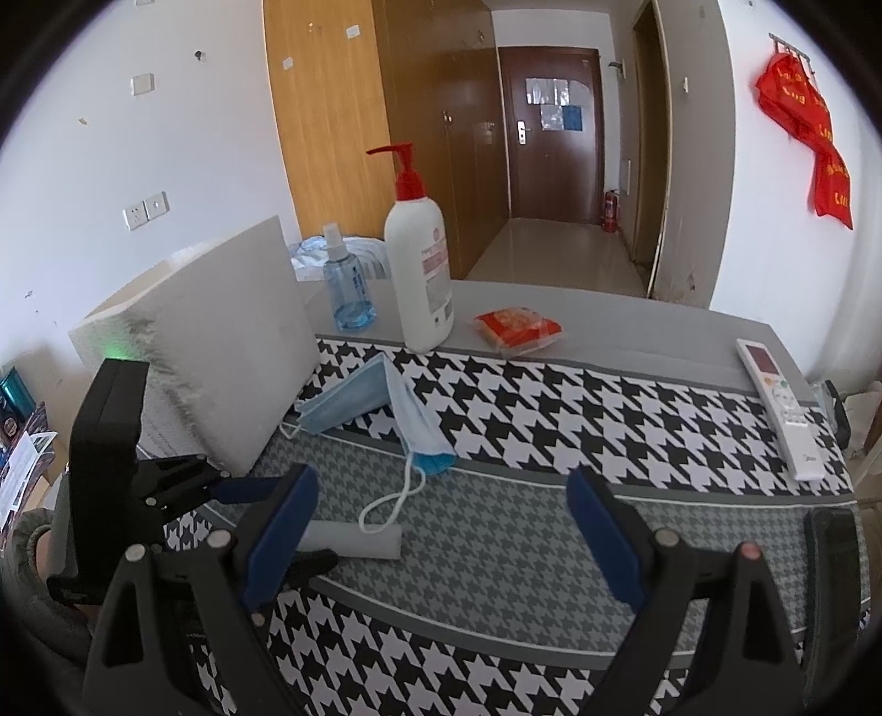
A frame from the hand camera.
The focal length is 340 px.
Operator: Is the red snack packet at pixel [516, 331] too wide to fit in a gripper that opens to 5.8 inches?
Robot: No
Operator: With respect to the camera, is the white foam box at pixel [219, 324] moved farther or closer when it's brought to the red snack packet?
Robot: Farther
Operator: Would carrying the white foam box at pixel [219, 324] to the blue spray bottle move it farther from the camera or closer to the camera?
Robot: Farther
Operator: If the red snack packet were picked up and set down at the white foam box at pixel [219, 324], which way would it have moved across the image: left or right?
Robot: Left
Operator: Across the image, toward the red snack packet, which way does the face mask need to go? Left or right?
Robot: Right
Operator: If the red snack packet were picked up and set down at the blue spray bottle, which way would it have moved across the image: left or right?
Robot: Left
